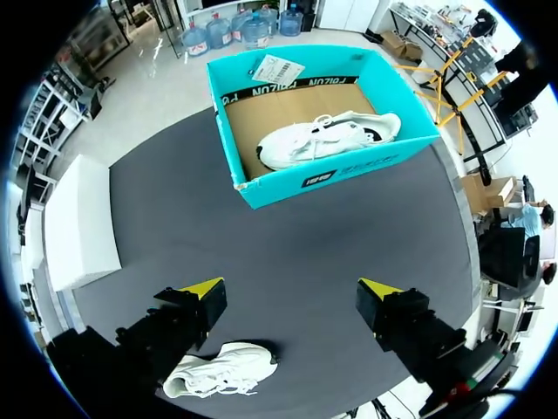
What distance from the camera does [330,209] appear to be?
374 mm

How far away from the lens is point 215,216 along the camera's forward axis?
1.147 feet

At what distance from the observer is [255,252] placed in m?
0.348

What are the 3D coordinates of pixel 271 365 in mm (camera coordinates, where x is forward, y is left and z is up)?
(265, 40, -291)

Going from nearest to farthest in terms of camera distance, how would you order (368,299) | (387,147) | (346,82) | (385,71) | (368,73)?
(368,299) → (387,147) → (385,71) → (368,73) → (346,82)

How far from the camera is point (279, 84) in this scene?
37.1 centimetres

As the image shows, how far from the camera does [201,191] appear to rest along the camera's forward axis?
1.161ft

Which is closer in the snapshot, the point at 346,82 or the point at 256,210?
the point at 256,210

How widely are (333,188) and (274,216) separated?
5.45 inches

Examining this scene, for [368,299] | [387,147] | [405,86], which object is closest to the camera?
[368,299]

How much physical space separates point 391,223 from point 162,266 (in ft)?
1.752

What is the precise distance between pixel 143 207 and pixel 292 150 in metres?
0.372

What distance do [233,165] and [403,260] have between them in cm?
41.4

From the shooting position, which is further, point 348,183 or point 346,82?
point 346,82

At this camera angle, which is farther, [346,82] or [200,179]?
[346,82]

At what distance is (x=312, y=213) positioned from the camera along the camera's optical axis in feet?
1.211

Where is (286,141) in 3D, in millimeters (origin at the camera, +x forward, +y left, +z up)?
(308, 10, 130)

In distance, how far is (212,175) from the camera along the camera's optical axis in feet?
1.183

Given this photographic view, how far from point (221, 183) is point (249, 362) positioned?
1.206ft

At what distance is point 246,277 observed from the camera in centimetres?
33.9

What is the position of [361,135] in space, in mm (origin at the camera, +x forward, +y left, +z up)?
(299, -127, 146)

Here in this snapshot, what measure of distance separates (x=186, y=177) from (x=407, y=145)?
0.455 meters

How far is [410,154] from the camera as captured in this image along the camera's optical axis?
0.338 metres
